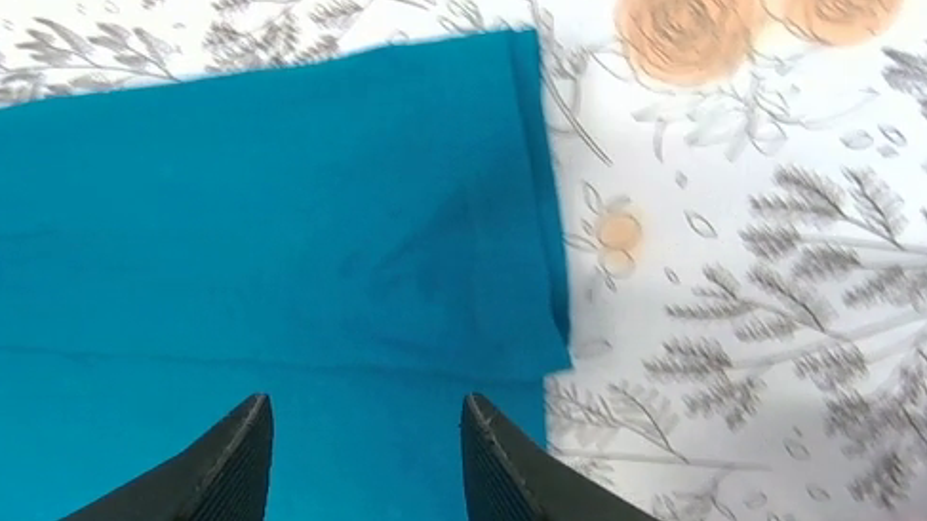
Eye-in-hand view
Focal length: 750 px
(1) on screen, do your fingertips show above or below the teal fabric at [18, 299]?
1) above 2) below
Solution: 2
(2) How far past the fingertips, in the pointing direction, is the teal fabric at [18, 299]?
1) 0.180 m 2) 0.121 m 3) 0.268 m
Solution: 2
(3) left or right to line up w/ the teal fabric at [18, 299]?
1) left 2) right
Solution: 1
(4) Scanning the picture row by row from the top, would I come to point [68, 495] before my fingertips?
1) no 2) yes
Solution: 1
